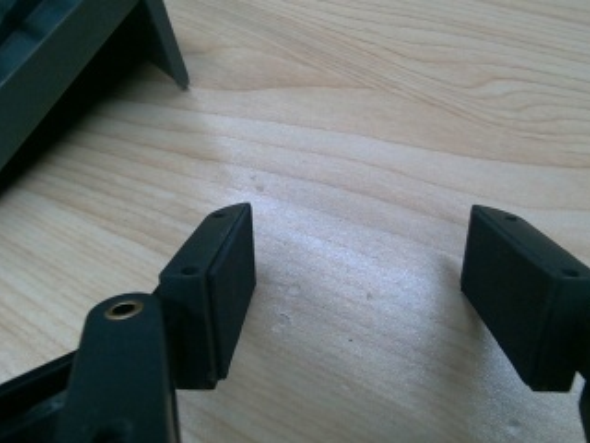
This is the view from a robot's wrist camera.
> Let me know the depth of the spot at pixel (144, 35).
~13.3 cm.
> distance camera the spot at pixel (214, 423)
~9.2 cm.
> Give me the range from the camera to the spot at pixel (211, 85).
~14.5 cm.
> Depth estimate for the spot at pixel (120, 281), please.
~11.1 cm.
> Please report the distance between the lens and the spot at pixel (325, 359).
~9.7 cm.
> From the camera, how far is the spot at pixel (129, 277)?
~11.1 cm.
